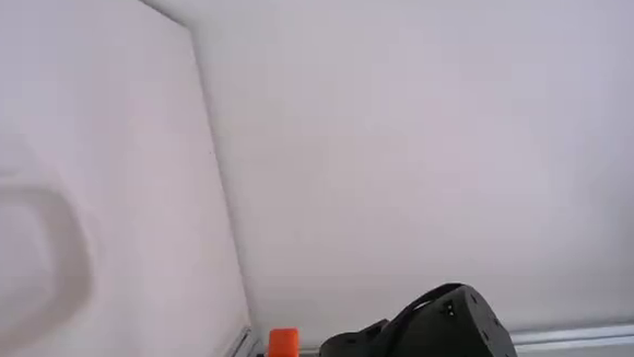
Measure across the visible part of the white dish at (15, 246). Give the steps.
Physical span ≈ 15.5 cm
Opposite edges: (15, 176), (15, 355)
Span in the image = 355 − 176 = 179 px
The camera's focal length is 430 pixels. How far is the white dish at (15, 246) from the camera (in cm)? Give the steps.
Distance from the camera = focal length × physical span / span in the image = 430 × 15.5 / 179 = 37.2 cm
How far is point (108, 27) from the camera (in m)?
0.615
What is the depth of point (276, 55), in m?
0.920
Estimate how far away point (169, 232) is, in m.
0.718
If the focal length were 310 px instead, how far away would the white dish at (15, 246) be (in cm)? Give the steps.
Distance from the camera = focal length × physical span / span in the image = 310 × 15.5 / 179 = 26.8 cm
